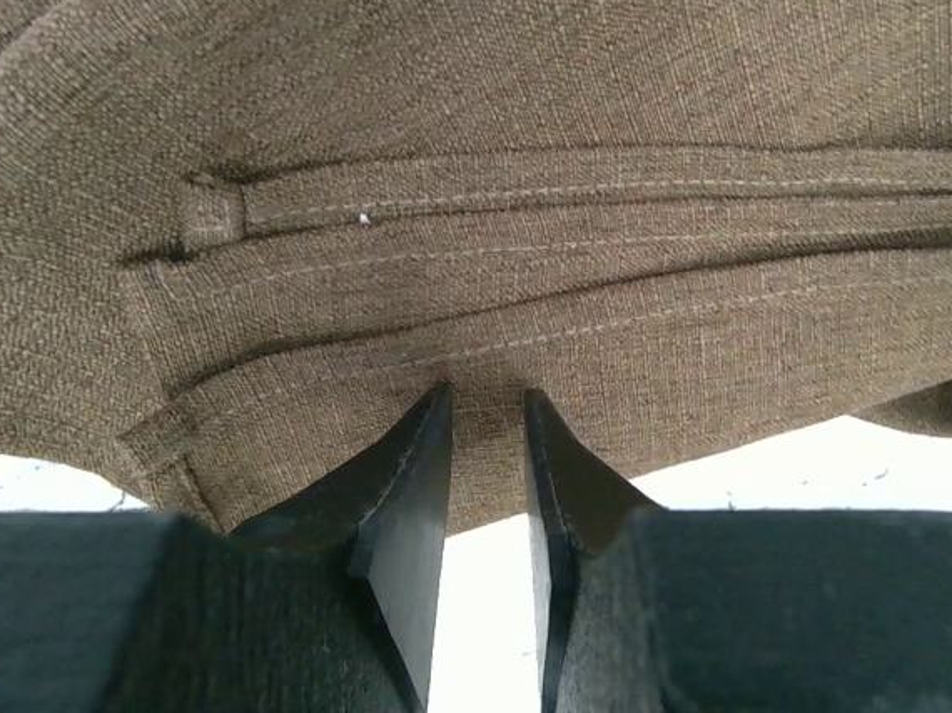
[INFO] fingertip-to-cloth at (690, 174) distance: 6.6 centimetres
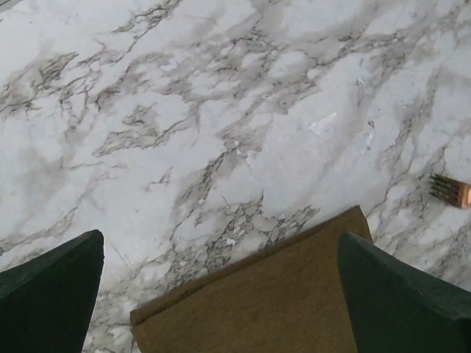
[INFO] fingertip-to-copper fork distance: 34.0 centimetres
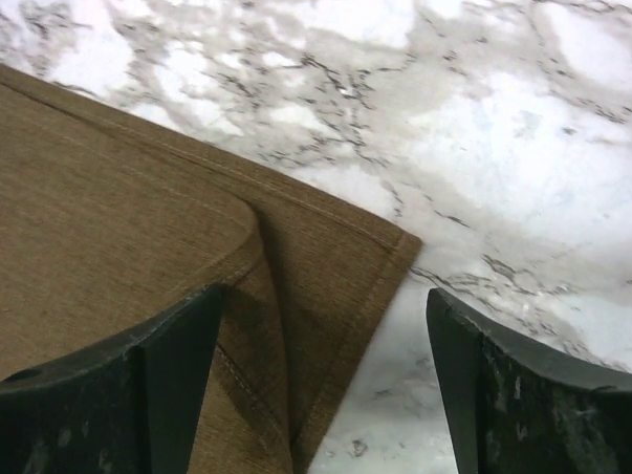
[INFO] fingertip-to-brown napkin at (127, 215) distance: 9.6 centimetres
